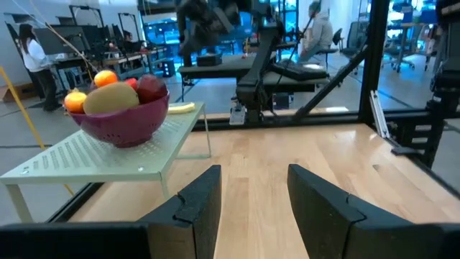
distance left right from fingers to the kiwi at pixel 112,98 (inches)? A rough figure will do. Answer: 7 in left
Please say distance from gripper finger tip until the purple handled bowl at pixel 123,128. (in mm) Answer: about 264 mm
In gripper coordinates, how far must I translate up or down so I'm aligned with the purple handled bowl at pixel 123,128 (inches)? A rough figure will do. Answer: 2 in down
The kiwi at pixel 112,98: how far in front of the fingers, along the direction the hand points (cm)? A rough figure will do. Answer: about 20 cm
